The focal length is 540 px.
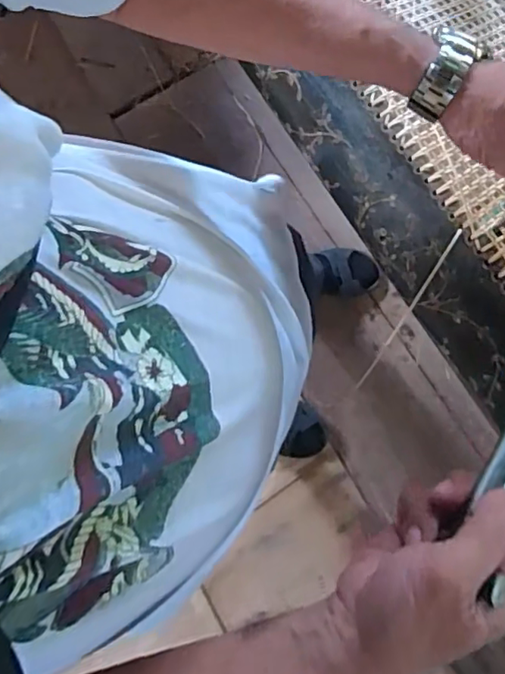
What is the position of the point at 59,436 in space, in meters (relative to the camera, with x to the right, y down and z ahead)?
(-0.071, 0.031, 0.255)

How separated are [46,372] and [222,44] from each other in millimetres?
220

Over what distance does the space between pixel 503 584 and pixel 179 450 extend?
0.629 feet

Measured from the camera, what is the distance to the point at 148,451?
0.293 metres

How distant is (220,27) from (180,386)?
0.211 metres

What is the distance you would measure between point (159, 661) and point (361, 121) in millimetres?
392

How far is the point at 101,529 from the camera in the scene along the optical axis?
296 mm

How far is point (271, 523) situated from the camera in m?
1.349

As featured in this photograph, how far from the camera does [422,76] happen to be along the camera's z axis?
293 mm

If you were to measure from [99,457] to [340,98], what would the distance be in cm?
34.2

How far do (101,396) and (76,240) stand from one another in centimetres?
7.4

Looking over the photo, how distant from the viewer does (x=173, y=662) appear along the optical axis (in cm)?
39.4

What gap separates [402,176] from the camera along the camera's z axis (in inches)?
17.61

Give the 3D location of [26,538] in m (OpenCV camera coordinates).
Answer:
(-0.077, 0.064, 0.250)

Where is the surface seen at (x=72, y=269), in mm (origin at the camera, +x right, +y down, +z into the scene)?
(-78, -36, 268)

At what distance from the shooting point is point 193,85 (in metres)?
1.373

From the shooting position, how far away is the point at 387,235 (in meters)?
0.468

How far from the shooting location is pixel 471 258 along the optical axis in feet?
1.443
